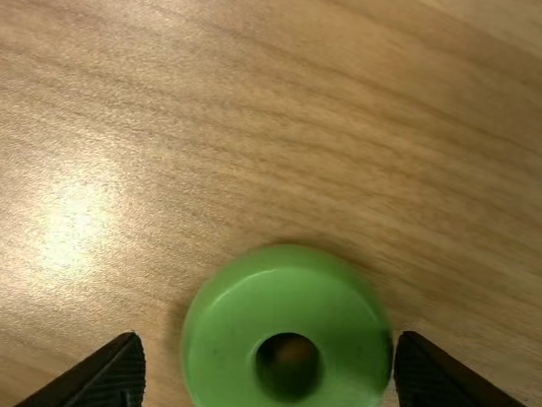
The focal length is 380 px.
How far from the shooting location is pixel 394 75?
0.335 ft

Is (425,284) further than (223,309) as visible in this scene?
Yes

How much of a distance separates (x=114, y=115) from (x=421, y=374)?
96mm

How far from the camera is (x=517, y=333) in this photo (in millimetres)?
110

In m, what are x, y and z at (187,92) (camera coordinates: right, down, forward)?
(-0.022, -0.029, 0.101)

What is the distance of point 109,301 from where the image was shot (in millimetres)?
106

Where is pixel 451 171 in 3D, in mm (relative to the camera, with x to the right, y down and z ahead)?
(49, -9, 105)

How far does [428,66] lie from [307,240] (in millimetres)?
56

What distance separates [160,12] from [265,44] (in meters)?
0.028

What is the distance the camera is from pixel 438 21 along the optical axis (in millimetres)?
101

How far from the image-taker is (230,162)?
0.103 m

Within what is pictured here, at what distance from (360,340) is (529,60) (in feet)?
0.283

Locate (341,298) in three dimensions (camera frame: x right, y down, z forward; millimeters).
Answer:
(16, 21, 86)

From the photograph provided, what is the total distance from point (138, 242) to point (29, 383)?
0.054 metres

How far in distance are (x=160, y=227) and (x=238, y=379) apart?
0.045 metres

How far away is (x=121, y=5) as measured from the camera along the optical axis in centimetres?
9.9

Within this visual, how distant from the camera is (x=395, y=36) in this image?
101 mm

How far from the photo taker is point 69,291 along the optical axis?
0.106 meters

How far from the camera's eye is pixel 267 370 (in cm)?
9.5
